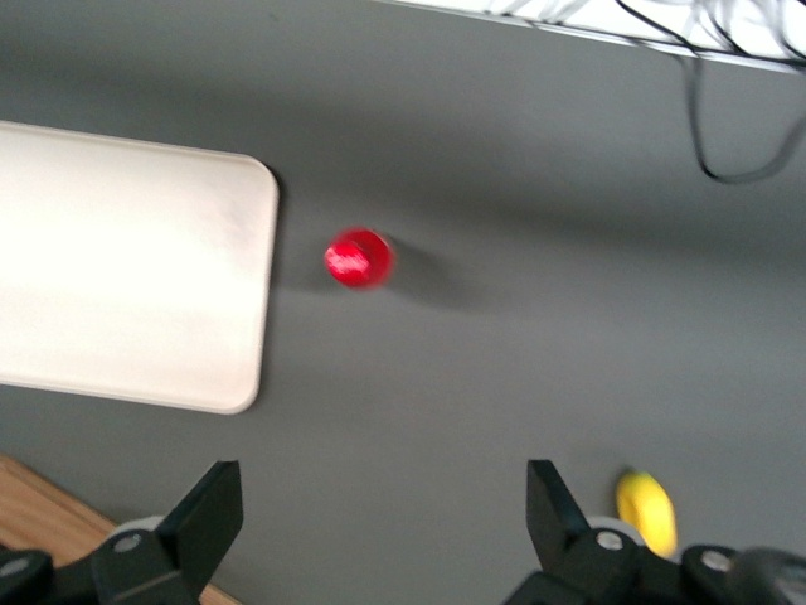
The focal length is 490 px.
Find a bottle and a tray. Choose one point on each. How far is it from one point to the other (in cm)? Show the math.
Bottle: at (358, 257), depth: about 32.7 cm
Tray: at (126, 270), depth: about 50.5 cm
Gap in the image plane: about 26.2 cm
Depth gap = 50.5 - 32.7 = 17.8 cm
Total distance = sqrt(gap in the image plane^2 + depth gap^2) = sqrt(26.2^2 + 17.8^2) = 31.7 cm
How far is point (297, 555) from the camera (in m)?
0.544
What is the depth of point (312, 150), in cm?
49.5
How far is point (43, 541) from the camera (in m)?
0.475
